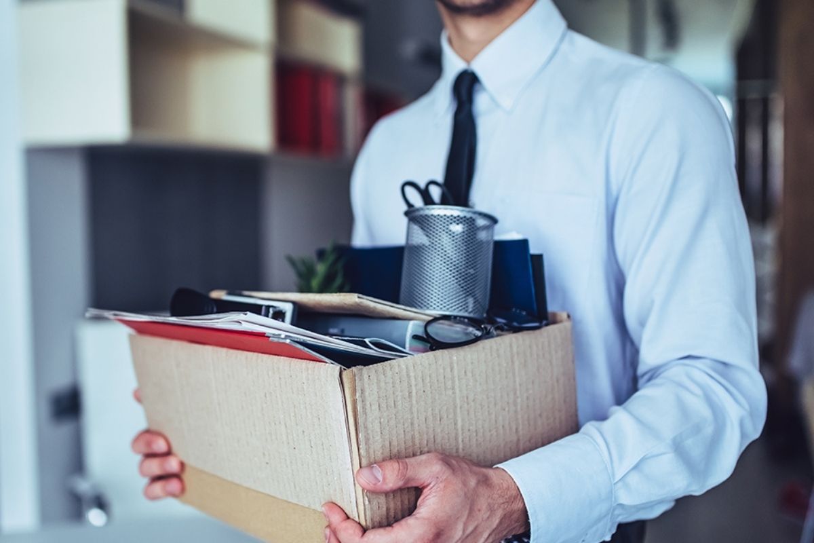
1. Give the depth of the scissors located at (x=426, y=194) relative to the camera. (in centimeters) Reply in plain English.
The camera is separated from the scissors located at (x=426, y=194) by 118.4 centimeters.
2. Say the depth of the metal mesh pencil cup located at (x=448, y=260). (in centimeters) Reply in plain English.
The distance from the camera to the metal mesh pencil cup located at (x=448, y=260) is 109.3 centimeters.
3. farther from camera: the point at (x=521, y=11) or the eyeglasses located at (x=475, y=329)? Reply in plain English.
In terms of distance to the camera, between the point at (x=521, y=11) and the eyeglasses located at (x=475, y=329) the larger belongs to the point at (x=521, y=11).
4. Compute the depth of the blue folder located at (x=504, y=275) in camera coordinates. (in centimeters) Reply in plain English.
The blue folder located at (x=504, y=275) sits 114.0 centimeters from the camera.
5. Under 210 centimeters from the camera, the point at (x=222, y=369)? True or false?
true
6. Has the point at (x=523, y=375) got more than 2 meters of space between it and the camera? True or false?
false
